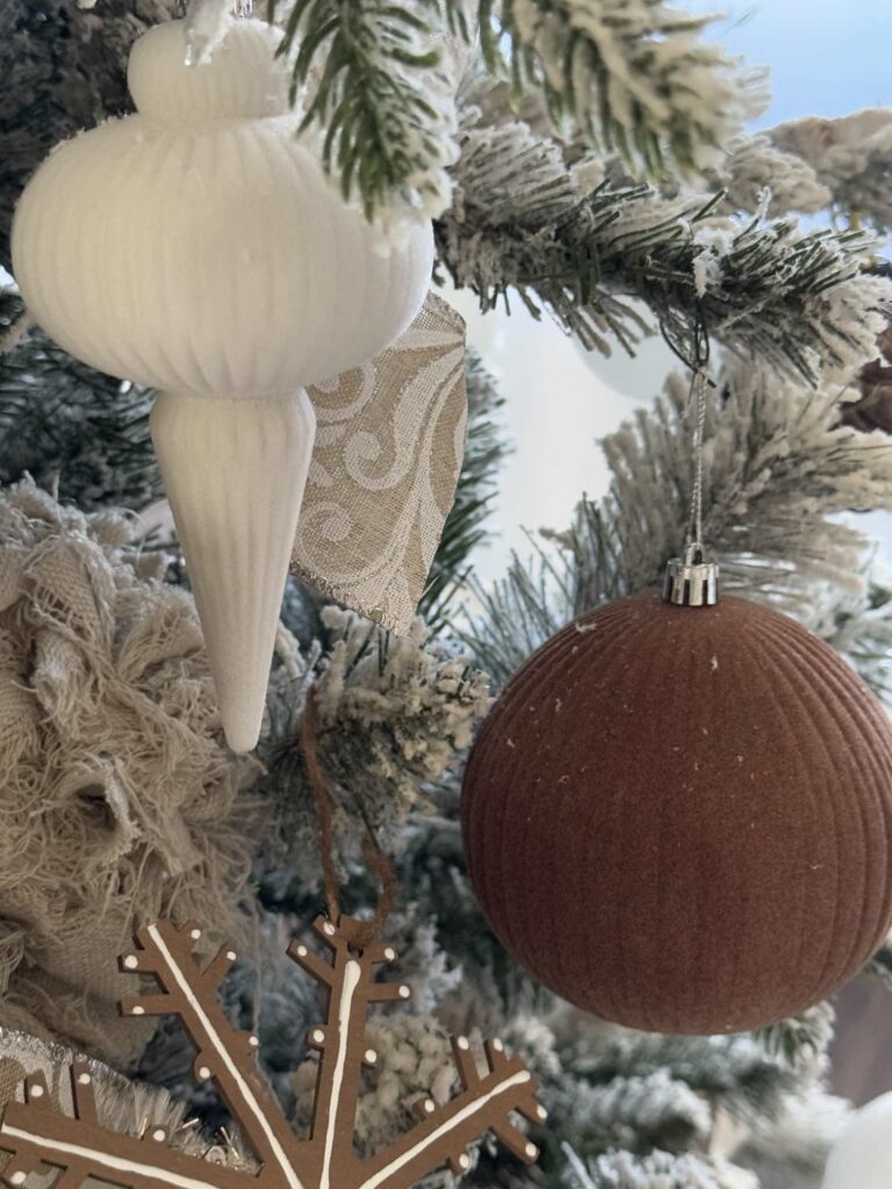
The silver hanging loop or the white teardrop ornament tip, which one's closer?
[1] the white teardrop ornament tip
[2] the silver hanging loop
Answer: 1
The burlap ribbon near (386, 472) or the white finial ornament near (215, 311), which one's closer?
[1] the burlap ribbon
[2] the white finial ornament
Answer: 2
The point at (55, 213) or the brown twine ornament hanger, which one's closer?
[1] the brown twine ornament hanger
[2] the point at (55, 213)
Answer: 2
